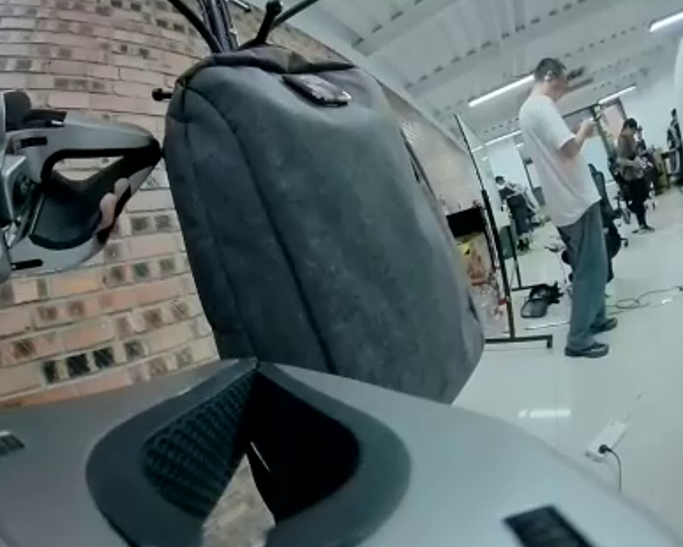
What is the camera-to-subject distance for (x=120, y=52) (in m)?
0.439

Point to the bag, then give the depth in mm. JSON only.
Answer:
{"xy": [311, 226], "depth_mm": 165}

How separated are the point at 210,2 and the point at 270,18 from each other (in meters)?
0.207

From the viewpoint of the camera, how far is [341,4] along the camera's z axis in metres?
1.521

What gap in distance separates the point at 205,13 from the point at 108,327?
670 millimetres

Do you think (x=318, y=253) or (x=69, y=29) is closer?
(x=318, y=253)

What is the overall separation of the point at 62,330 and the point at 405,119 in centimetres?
294.2

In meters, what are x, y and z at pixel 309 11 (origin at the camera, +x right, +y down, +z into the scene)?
(-0.103, -1.869, 1.385)

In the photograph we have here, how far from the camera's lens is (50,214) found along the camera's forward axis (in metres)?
0.102

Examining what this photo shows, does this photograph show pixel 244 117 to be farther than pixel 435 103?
No

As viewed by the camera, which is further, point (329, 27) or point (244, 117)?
point (329, 27)

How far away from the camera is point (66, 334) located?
364 millimetres

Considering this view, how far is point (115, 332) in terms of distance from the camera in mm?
453

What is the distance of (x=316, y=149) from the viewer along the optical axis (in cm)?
17.2

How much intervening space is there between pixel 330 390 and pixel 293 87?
0.244m

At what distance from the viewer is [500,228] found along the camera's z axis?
71.97 inches

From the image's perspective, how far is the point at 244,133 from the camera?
158 mm

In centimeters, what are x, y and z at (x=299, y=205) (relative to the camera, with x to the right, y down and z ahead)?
(-2.6, -4.3, 16.3)
